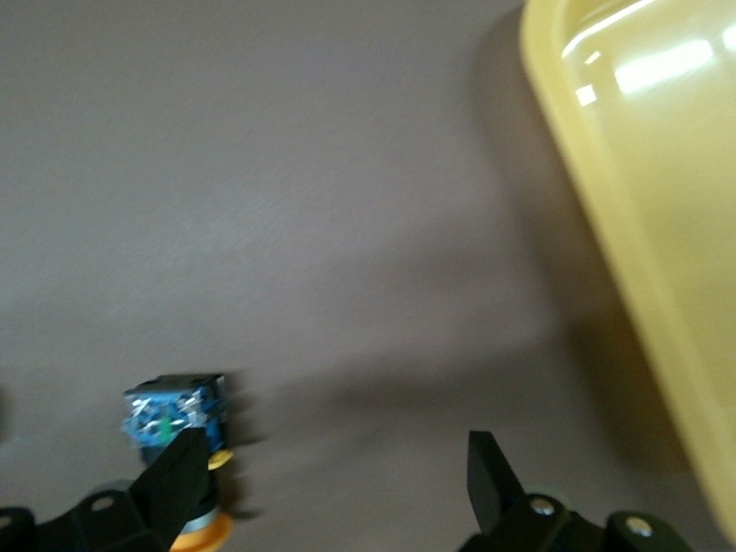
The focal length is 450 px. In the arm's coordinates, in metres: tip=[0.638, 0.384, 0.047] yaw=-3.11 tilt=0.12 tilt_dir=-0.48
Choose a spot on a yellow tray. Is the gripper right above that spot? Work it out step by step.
Yellow tray: at (633, 77)
Spot straight below the gripper: (357, 397)
Offset right in the image ≈ 0.122 m
Offset up in the image ≈ 0.142 m
Image right, in the arm's axes = (cos(yaw), sin(yaw)) = (cos(-3.11), sin(-3.11)) = (-1.000, -0.032)
Image up, in the arm's axes = (-sin(yaw), cos(yaw)) = (0.032, -1.000)
Move = offset right · image right + offset up · image up = 0.122 · (-1.000, -0.032) + 0.142 · (0.032, -1.000) = (-0.117, -0.146) m
Target = tip + move = (0.638, 0.384) + (-0.117, -0.146) = (0.521, 0.238) m
Distance to move = √((-0.117)² + (-0.146)²) = 0.187 m
Lined up (within 0.02 m)? 0.187 ≥ 0.02, so no
